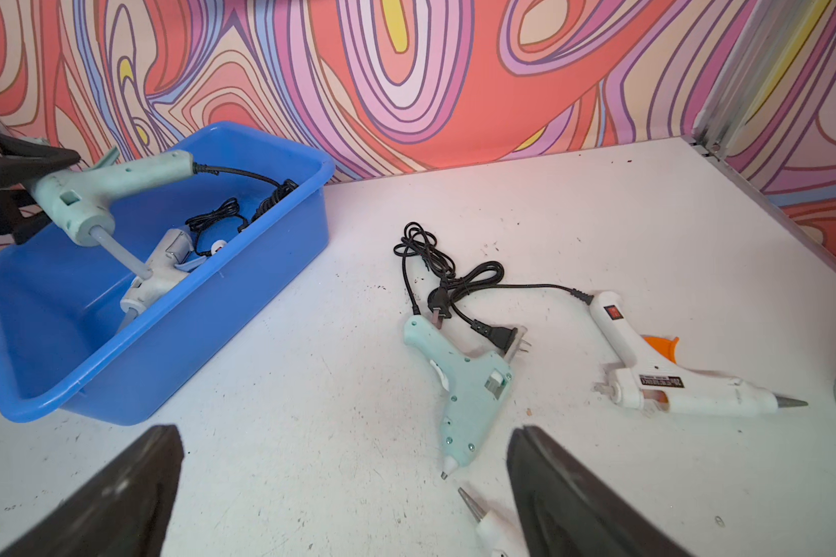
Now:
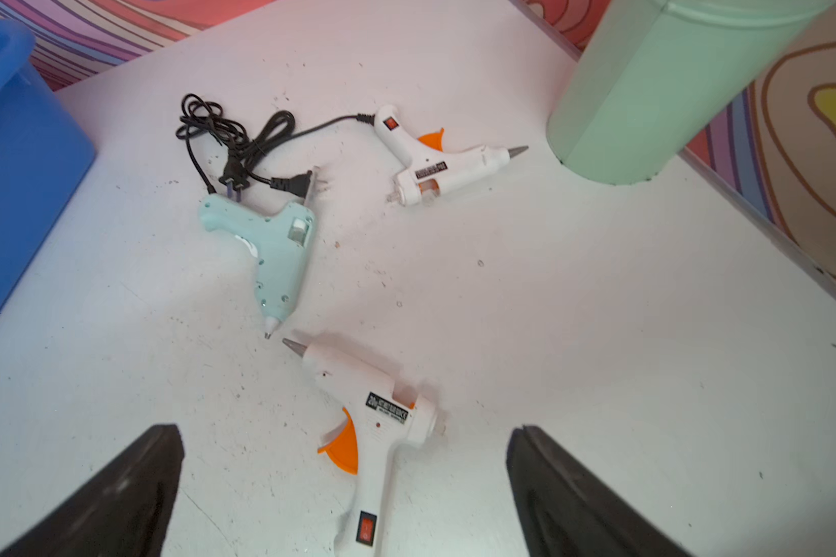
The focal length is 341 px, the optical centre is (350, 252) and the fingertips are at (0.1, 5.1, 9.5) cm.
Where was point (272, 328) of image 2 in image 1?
[450, 470]
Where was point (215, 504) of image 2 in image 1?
out of view
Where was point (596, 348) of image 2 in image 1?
out of view
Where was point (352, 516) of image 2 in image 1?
out of view
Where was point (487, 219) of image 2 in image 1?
[733, 468]
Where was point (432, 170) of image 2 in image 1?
[662, 381]
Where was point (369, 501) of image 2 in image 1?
out of view
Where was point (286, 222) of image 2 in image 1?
[485, 370]
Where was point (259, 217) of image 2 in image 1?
[459, 353]
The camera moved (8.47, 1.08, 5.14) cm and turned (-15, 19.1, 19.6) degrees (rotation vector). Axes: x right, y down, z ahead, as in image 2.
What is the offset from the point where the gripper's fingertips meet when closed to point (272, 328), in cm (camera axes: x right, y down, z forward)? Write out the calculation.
Match in image 1: (450, 470)
Lens distortion: small
Without the rotation = (450, 470) rotated by (15, -19.1, -19.6) degrees = (373, 332)
Shift in x = 373 - 272 = 101 px
Pixels from centre = 373 - 350 = 23 px
Depth = (focal length * move right - pixels from centre * move ahead) / shift = (341 * 8.47 - 23 * 5.14) / 101 = (2888.27 - 118.22) / 101 = 2770.05 / 101 = 27.4 cm
Right of the camera ~ -6.3 cm
Down from the camera ~ 5.7 cm
Offset = (right, down, depth) - fingertips = (-6.3, 5.7, 27.4) - (0.1, 5.1, 9.5) = (-6.4, 0.6, 17.9) cm
Is that point where the fingertips would close? no
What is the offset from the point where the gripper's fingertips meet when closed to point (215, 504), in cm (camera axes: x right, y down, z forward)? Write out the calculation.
Match in image 1: out of view, so can't triangulate
Estimated depth ~ 24.9 cm
Right of the camera ~ -9.9 cm
Down from the camera ~ 17.2 cm
Offset = (right, down, depth) - fingertips = (-9.9, 17.2, 24.9) - (0.1, 5.1, 9.5) = (-10.0, 12.1, 15.4) cm
Is that point where the fingertips would close? no
